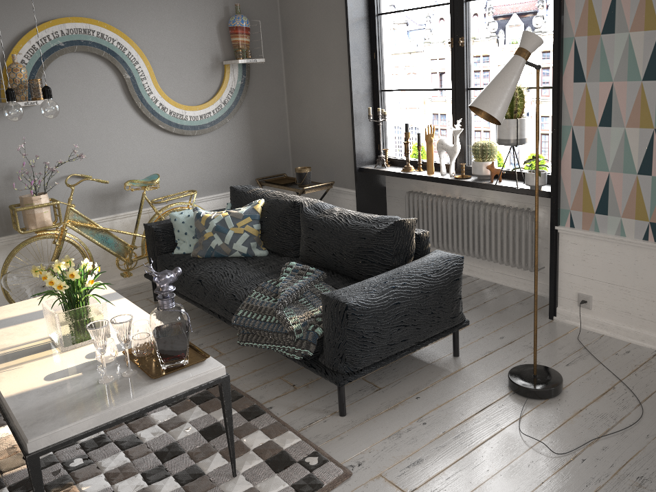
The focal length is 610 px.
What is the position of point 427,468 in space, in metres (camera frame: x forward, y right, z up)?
(2.52, 0.40, -0.90)

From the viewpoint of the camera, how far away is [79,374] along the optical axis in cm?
239

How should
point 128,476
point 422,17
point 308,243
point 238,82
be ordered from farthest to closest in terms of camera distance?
1. point 422,17
2. point 238,82
3. point 308,243
4. point 128,476

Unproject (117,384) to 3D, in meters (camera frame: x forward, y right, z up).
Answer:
(2.30, -0.78, -0.51)

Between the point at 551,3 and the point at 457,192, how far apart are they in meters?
35.9

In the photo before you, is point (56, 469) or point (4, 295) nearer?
point (56, 469)

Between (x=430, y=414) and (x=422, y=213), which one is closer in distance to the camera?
(x=430, y=414)

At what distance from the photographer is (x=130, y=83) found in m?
4.59

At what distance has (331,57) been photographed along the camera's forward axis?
489 cm

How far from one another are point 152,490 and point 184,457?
0.72 feet

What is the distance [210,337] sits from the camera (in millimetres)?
3876

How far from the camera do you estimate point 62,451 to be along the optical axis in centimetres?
277

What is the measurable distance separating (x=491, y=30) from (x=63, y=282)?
134ft

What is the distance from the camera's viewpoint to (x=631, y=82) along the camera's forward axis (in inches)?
121

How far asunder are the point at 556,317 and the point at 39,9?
401 centimetres

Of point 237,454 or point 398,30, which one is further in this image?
point 398,30

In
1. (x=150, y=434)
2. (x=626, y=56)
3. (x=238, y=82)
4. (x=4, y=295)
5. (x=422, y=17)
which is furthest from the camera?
(x=422, y=17)

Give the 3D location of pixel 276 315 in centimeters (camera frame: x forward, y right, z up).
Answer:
(305, -26, -34)

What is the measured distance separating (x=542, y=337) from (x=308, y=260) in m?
1.45

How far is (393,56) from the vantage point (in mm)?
46105

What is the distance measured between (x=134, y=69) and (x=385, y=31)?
2002 mm

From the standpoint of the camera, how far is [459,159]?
173 inches

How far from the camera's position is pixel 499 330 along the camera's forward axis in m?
3.68
